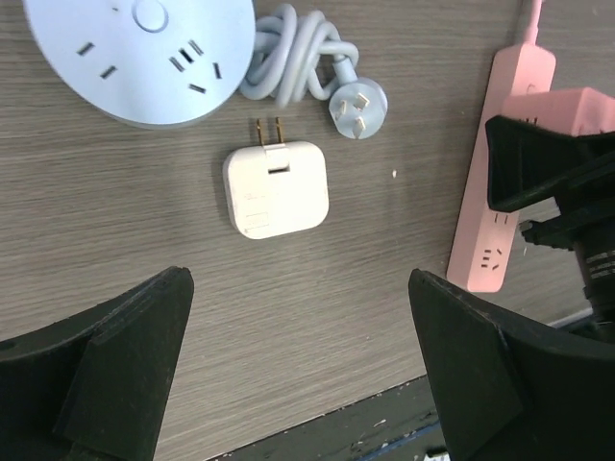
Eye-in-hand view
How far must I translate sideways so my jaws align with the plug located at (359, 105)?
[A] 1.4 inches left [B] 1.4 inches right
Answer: B
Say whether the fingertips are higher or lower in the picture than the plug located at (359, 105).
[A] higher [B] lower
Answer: B
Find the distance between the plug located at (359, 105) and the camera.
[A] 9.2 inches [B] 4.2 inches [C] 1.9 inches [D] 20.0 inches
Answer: A
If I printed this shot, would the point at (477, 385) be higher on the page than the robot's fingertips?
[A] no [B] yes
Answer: A
